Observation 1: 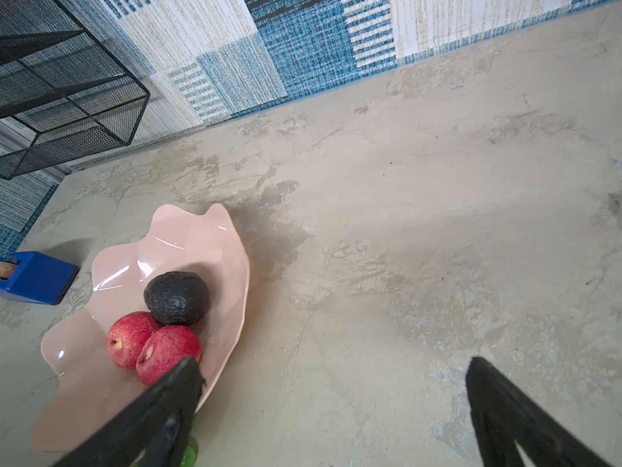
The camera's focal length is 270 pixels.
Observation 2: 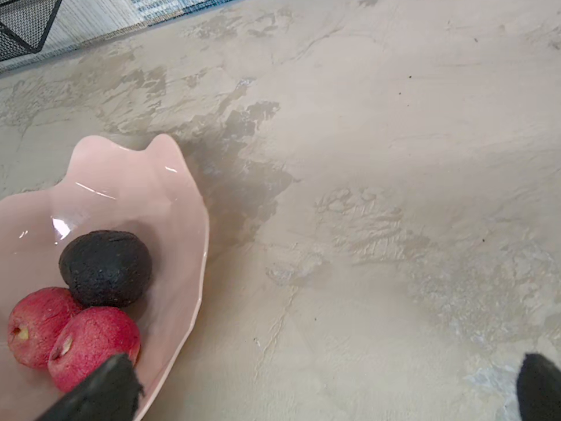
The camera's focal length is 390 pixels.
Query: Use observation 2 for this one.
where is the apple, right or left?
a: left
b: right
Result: a
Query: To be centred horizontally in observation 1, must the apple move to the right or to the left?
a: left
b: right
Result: b
